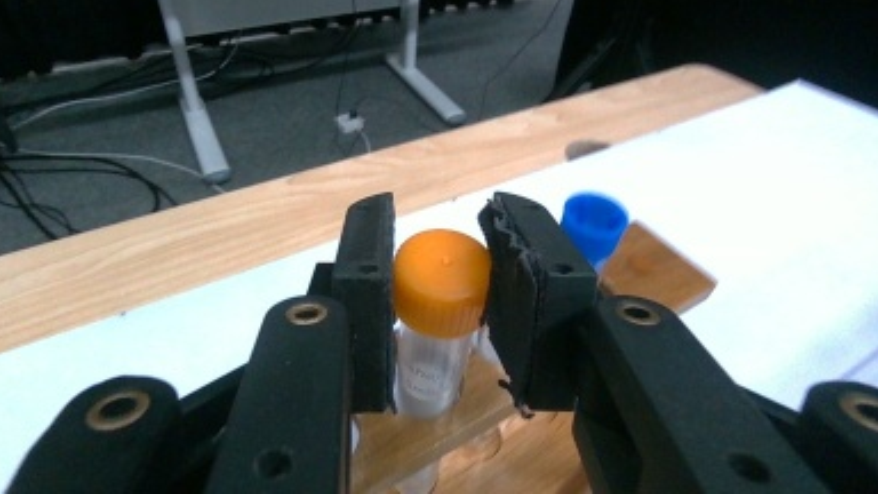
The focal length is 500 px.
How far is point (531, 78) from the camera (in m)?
1.817
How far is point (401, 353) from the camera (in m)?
0.097
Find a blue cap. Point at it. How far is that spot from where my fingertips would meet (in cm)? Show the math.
Where the fingertips would meet: at (438, 253), depth ~ 11.4 cm
Blue cap: at (595, 216), depth ~ 13.0 cm
Ahead = object depth - fingertip depth = 13.0 - 11.4 = 1.6 cm
Right of the fingertips ~ 4.3 cm
Down from the fingertips ~ -0.9 cm
Distance = sqrt(ahead**2 + right**2 + down**2) = sqrt(1.6**2 + 4.3**2 + (-0.9)**2) = 4.7 cm
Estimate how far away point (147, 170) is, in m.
1.352
